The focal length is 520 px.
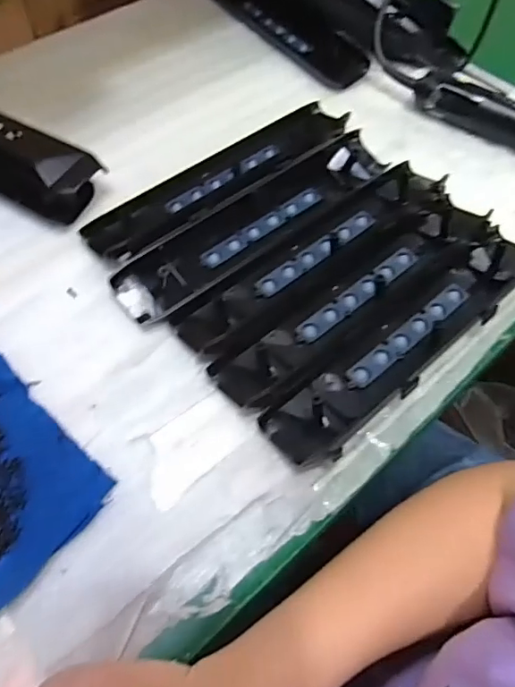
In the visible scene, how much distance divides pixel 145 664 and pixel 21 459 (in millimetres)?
145

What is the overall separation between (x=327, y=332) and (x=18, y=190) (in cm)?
28.3

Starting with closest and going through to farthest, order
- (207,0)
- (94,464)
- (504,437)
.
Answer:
(94,464) → (207,0) → (504,437)

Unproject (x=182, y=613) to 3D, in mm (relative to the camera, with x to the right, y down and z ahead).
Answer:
(-43, 154, 300)

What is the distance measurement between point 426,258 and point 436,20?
31.7 centimetres

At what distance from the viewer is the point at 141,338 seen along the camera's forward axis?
38.9cm

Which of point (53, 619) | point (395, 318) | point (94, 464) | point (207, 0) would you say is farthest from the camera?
point (207, 0)

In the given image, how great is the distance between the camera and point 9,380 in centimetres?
36.1

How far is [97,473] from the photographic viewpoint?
336 millimetres

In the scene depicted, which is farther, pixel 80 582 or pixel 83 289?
pixel 83 289

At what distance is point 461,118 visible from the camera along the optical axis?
1.736 ft

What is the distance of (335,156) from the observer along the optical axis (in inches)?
19.37

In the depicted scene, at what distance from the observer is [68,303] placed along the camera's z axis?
402 mm

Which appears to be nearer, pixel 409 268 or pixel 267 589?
pixel 267 589

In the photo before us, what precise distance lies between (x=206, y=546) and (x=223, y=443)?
0.065 meters

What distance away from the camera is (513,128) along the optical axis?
19.99 inches

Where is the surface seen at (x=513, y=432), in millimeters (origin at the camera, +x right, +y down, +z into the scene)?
(460, 160, 942)

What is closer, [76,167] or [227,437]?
[227,437]

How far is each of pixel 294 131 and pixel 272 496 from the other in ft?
1.153

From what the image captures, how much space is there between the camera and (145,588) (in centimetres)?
30.0

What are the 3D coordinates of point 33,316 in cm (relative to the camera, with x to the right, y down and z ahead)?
(-16.9, -2.1, 39.5)

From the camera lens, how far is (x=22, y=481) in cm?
32.9

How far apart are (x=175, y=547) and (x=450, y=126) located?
1.552ft
